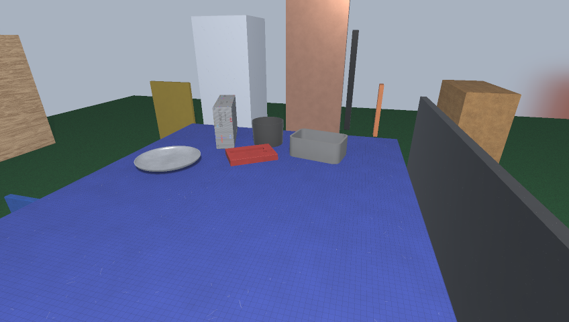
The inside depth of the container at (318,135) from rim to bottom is 2.2 inches.
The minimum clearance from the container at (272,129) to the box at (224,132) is 2.4 inches.
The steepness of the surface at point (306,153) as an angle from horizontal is 90°.
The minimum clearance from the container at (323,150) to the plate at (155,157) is 10.7 inches.
